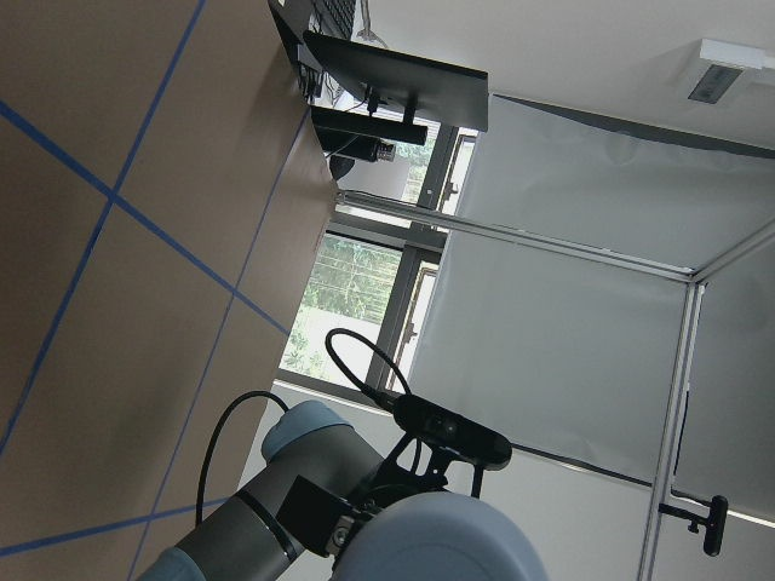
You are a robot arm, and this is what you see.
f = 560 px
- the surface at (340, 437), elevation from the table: 0.320 m
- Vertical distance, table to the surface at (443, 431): 0.419 m
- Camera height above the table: 0.416 m
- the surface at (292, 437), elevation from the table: 0.273 m
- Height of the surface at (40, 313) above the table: 0.000 m
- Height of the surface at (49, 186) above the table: 0.000 m
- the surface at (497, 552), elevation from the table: 0.464 m
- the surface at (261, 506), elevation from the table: 0.273 m
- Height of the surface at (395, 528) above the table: 0.405 m
